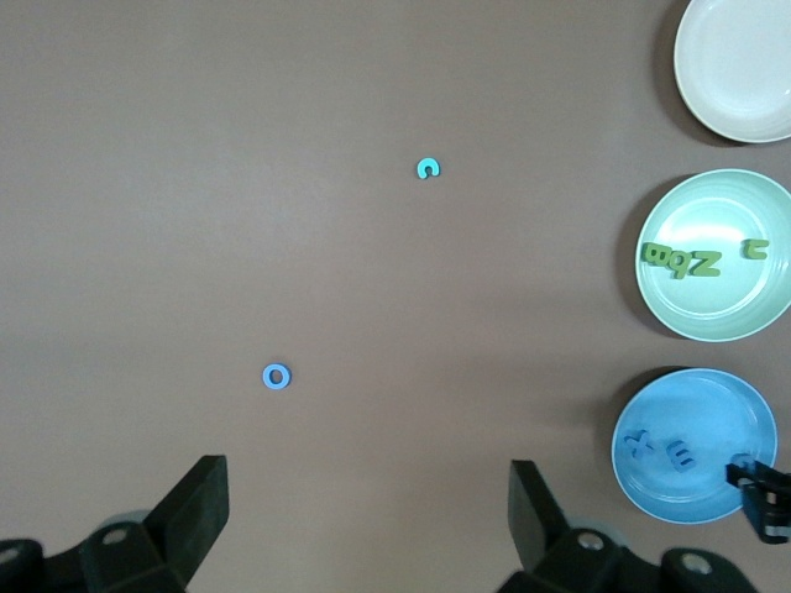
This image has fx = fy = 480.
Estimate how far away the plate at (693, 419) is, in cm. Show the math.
True size: about 19.9 cm
Edge pixels: (642, 510), (742, 379)
Size in pixels = sqrt((742 - 642)^2 + (510 - 379)^2) = 165 px
Distance from the camera = focal length * true size / size in pixels = 480 * 19.9 / 165 = 57.9 cm
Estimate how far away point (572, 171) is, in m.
0.561
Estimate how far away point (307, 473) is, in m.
0.612
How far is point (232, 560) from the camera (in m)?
0.627
